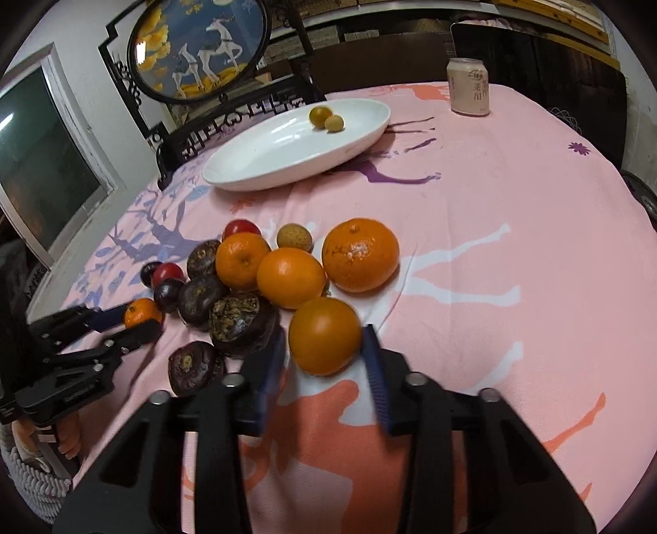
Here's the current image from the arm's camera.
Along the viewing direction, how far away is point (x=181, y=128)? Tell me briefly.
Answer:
The image puts point (x=181, y=128) at a depth of 42.0 cm.
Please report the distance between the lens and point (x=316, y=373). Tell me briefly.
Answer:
Point (x=316, y=373) appears at a camera distance of 11.1 cm.
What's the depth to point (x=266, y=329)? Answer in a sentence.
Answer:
From where the picture was taken, point (x=266, y=329) is about 13.7 cm away.
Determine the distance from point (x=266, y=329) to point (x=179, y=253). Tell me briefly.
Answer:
Point (x=266, y=329) and point (x=179, y=253) sit about 16.5 cm from each other.
